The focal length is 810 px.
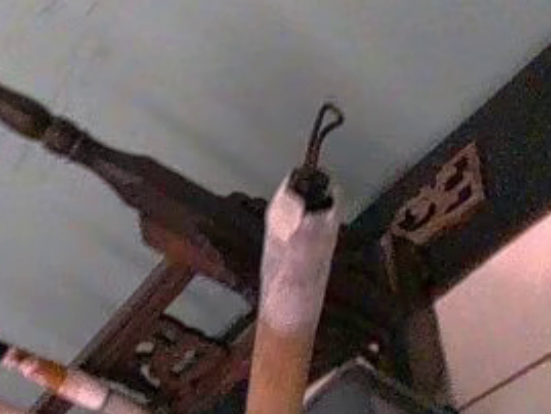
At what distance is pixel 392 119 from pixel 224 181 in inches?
3.61

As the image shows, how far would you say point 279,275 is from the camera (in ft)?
0.546

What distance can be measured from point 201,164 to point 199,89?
0.154 feet

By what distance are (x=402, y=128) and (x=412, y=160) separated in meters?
0.022

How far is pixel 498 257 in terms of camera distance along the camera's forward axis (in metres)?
0.307

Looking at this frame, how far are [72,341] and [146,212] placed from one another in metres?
0.280

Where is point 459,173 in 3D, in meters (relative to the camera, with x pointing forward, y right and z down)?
(0.358, 0.079, -0.015)

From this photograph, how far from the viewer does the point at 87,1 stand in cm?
35.1

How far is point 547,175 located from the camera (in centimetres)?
31.0

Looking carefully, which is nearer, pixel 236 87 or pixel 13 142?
pixel 236 87

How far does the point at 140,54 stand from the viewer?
1.210 feet

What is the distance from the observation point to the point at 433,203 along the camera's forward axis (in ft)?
1.189

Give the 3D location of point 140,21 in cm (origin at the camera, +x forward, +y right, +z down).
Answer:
(35.7, -6.1, -8.3)

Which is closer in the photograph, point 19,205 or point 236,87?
point 236,87

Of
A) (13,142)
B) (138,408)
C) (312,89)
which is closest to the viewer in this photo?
(138,408)

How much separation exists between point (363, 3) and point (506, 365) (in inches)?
6.38

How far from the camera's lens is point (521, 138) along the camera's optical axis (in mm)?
336

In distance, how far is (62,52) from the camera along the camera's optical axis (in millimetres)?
369

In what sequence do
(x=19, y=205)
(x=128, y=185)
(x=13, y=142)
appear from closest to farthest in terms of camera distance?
(x=128, y=185)
(x=13, y=142)
(x=19, y=205)

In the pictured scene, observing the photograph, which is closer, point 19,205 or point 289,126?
point 289,126

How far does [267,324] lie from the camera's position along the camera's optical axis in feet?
0.577

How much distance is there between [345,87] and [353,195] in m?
0.067

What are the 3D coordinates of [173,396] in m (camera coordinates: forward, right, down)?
(0.340, -0.044, 0.080)
